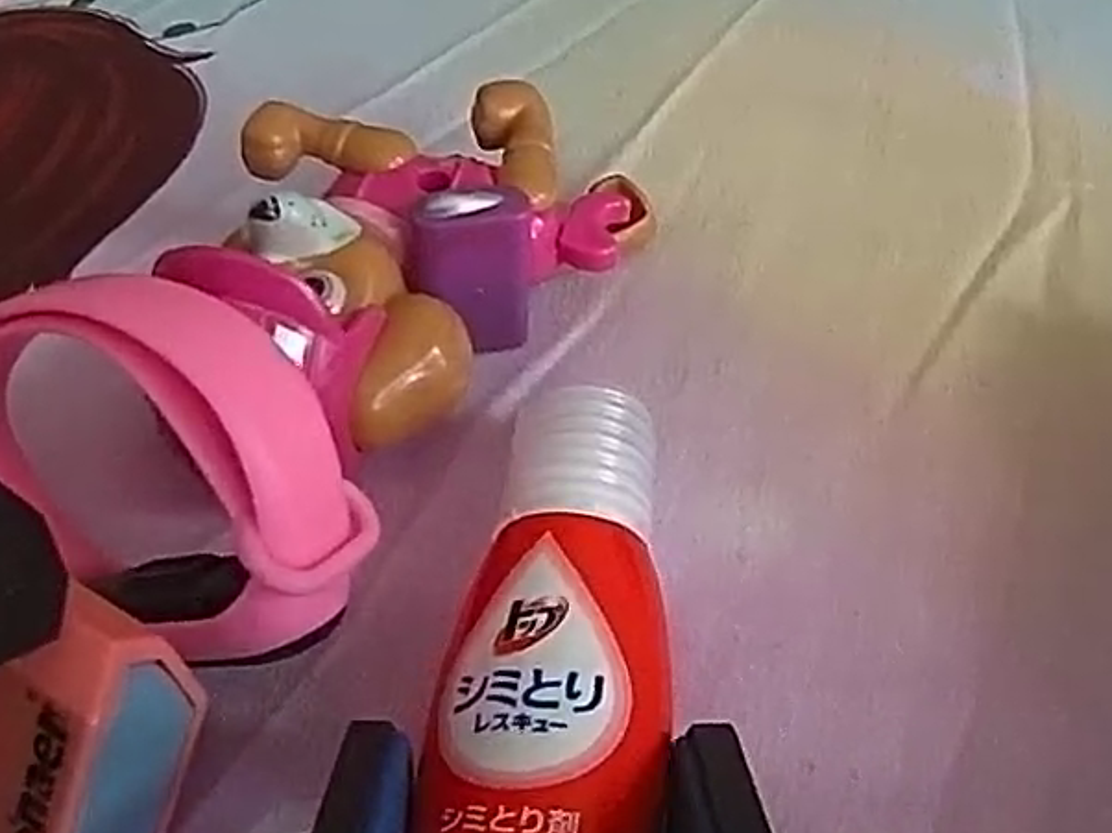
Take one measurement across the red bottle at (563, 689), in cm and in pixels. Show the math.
Actual size ≈ 2.5 cm
Endpoints: (436, 675), (671, 702)
Size in the image = √((671 − 436)² + (702 − 675)²) = 237 px
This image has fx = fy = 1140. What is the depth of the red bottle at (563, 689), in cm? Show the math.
Depth = focal length × actual size ÷ size in the image = 1140 × 2.5 ÷ 237 = 12.0 cm
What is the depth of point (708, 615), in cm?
14.1
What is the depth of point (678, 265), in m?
0.179
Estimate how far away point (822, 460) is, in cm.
15.4
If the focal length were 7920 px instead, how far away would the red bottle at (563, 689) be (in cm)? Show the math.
Depth = focal length × actual size ÷ size in the image = 7920 × 2.5 ÷ 237 = 83.5 cm
